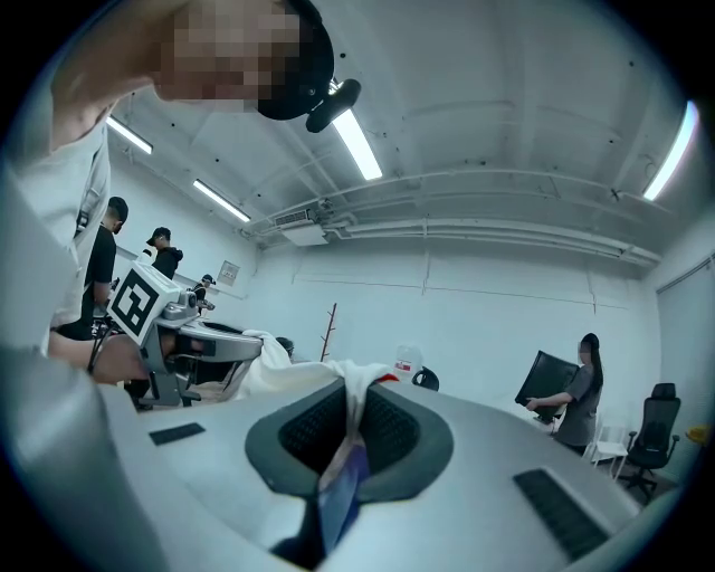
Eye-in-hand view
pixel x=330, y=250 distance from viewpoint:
3.12 m
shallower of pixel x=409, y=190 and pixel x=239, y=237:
pixel x=409, y=190
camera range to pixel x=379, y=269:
2.53 m
